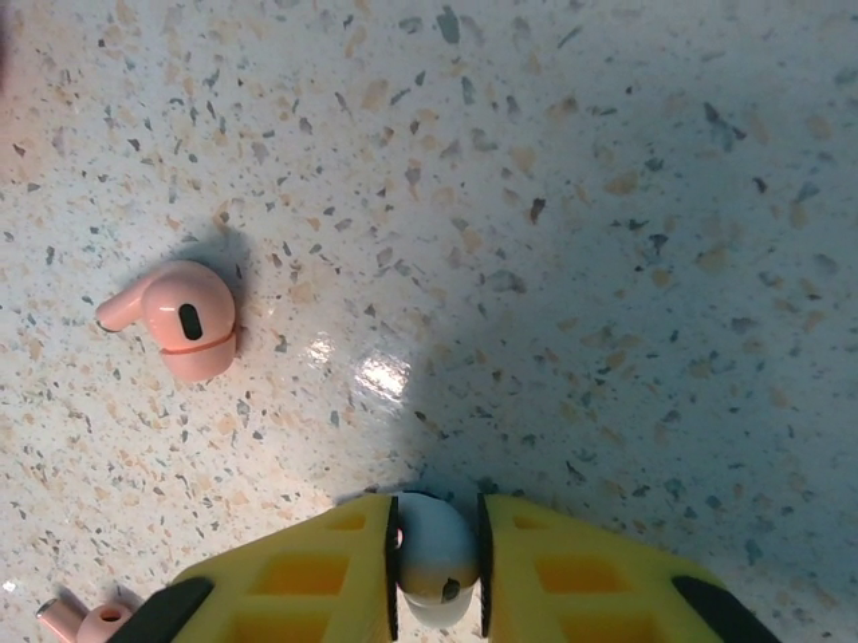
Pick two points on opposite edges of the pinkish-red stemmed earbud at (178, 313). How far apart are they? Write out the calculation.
Actual size ~ 2.3 cm
Endpoints: (134, 284), (235, 350)
Apparent size = sqrt((235 - 134)**2 + (350 - 284)**2) = 121 px
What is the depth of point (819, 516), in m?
0.076
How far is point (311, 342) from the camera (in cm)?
9.7
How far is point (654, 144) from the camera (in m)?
0.071
